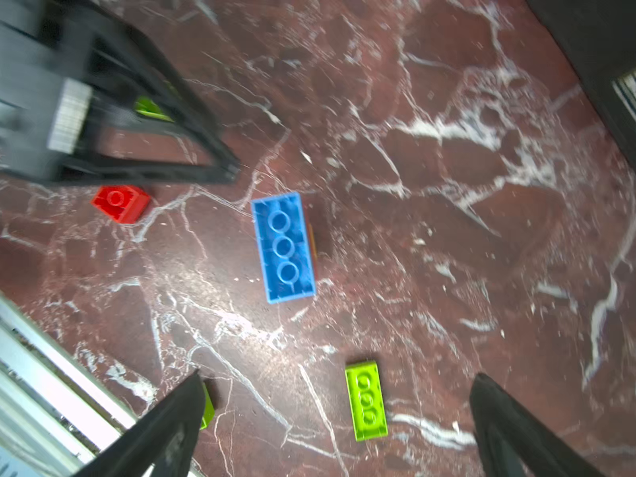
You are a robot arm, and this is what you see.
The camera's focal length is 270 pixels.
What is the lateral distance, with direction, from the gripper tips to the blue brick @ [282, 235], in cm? left: 4
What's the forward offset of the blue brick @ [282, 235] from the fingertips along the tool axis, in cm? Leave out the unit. 10
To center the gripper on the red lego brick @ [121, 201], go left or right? left
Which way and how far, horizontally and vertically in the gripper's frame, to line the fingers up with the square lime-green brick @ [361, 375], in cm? right: 2, down: 15
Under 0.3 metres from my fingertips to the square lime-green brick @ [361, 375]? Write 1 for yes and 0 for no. 1
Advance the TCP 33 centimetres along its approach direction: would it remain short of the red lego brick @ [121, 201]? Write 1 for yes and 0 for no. 0
